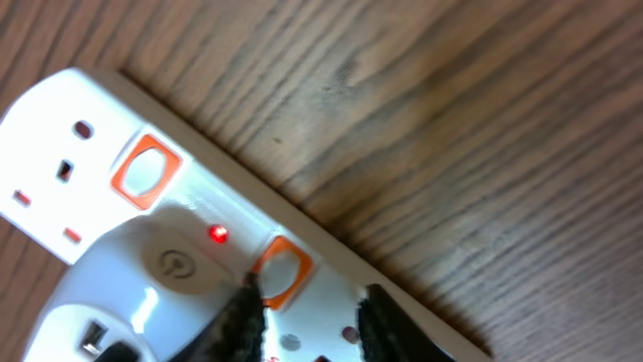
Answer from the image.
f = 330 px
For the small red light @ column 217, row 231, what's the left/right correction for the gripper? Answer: 3.2 centimeters to the left.
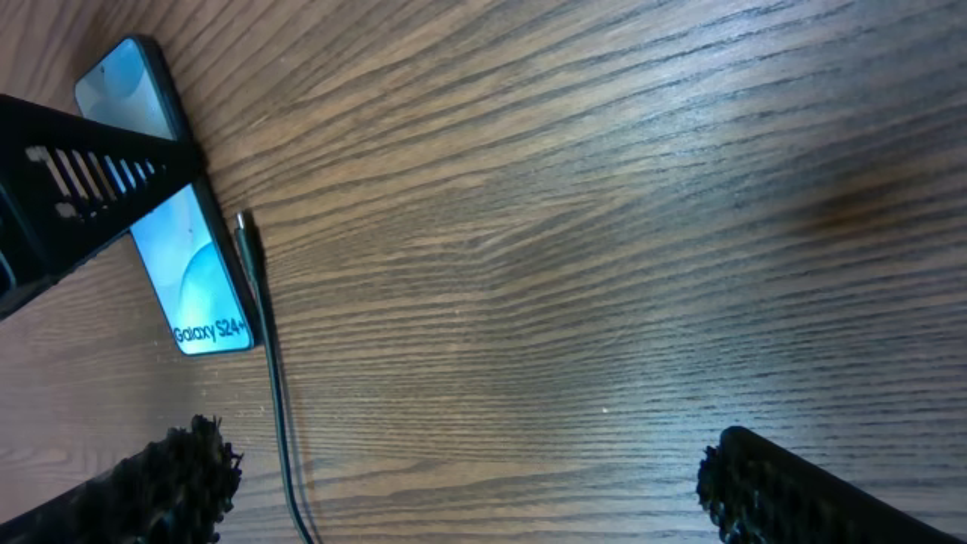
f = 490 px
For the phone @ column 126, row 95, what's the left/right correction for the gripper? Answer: 17.1 centimeters to the left.
